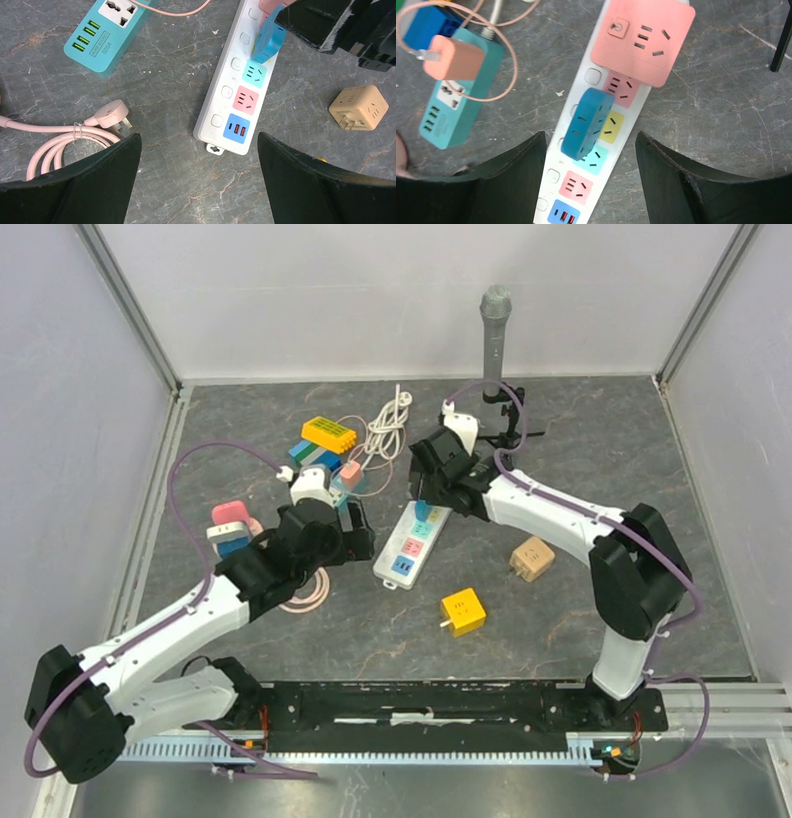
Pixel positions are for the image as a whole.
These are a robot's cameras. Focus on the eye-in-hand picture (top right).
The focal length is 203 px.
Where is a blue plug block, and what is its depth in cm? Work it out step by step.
Position in the image: (587, 124)
Edges: (571, 158), (601, 90)
Size in the image = √((601 − 571)² + (158 − 90)²) = 74 px
Real size ≈ 6.2 cm
Depth = focal length × real size ÷ size in the image = 203 × 6.2 ÷ 74 = 17.0 cm
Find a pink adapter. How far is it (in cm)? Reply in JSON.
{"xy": [643, 39], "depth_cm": 14.4}
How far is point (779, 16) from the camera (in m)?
0.199
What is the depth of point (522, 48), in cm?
25.8
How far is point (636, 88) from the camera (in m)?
0.206
